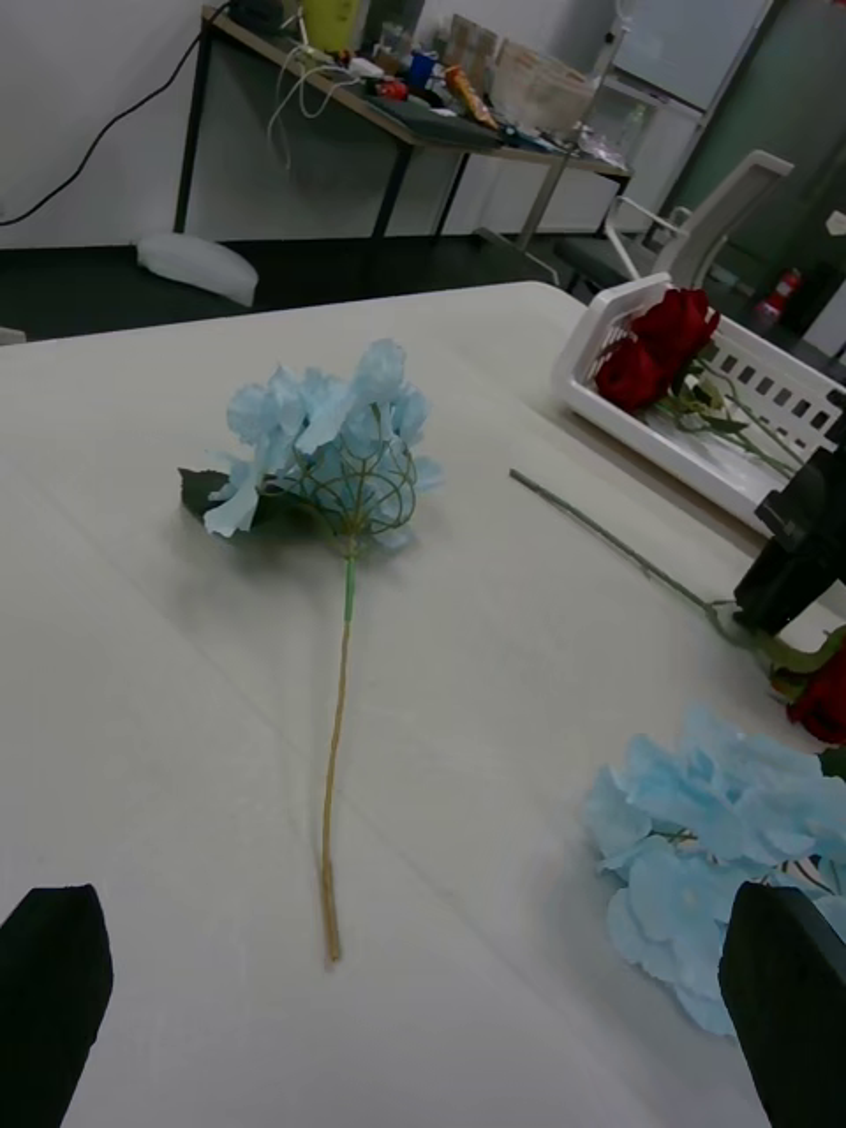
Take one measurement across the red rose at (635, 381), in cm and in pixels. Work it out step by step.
True size: about 7.5 cm
Edges: (607, 356), (657, 401)
Size in the image = sqrt((657 - 607)^2 + (401 - 356)^2) = 67 px
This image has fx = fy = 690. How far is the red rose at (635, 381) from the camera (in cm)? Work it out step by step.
Distance = focal length * true size / size in the image = 690 * 7.5 / 67 = 77.2 cm
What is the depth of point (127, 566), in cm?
37.1
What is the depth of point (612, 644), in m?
0.47
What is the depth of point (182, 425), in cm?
47.9
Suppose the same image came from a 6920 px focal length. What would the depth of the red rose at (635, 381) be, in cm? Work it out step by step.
Distance = focal length * true size / size in the image = 6920 * 7.5 / 67 = 774.6 cm
